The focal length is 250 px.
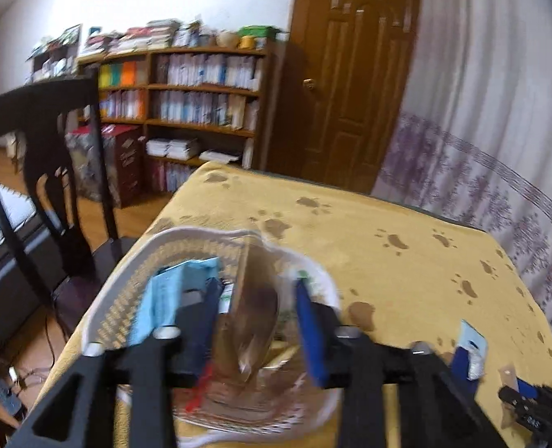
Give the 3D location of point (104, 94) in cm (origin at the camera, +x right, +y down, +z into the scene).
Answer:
(-135.9, -105.6, 149.1)

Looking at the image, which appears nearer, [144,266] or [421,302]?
[144,266]

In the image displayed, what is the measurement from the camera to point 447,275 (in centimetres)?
36.4

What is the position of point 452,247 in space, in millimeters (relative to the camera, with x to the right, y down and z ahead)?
(384, 51, 447)

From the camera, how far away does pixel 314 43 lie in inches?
51.94

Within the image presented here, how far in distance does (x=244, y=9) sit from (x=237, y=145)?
1.010 metres

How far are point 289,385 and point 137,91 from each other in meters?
1.989

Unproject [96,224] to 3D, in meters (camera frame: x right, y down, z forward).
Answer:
(-1.202, 0.003, 1.393)

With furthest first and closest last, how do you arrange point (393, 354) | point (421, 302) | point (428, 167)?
point (428, 167) → point (421, 302) → point (393, 354)

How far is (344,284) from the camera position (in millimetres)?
309

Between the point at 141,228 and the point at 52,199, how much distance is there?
3.517 feet

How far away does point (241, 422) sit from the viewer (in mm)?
104

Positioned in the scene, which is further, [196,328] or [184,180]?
[184,180]

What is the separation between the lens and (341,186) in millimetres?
1809

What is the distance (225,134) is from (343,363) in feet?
5.817

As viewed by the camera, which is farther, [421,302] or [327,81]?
[327,81]

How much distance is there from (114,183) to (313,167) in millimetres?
1421

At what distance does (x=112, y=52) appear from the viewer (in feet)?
4.093

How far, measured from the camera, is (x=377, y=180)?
61.02 inches

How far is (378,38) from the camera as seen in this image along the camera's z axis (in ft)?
4.025

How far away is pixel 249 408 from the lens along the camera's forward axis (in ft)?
0.360

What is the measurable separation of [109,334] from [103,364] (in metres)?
0.103

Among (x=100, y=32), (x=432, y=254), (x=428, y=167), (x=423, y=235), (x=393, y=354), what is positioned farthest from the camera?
(x=100, y=32)
